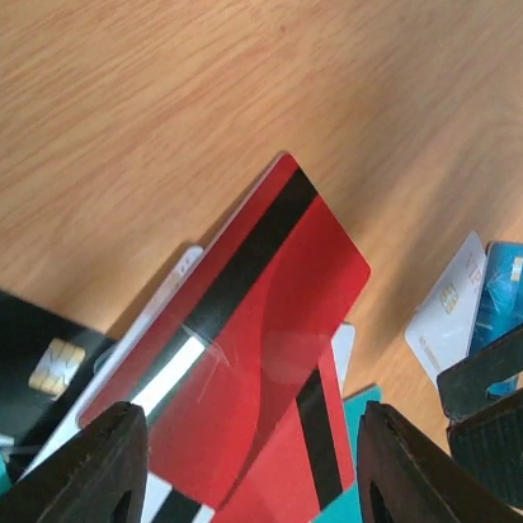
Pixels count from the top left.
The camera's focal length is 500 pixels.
Looking down the gripper's axis, the fingertips are behind the white card at (439, 329) by 9.2 centimeters.
The left-right offset of the red card at (271, 291) with respect to the end effector is 0.5 centimeters to the right.
The lateral move that lines the hand up with the white card at (439, 329) is 7.3 centimeters to the right.
In the tool frame, the red card at (271, 291)'s up/down displacement from the approach line is 0.3 centimeters up.
Along the gripper's pointing direction, the red card at (271, 291) lies ahead of the fingertips by 4.8 centimeters.
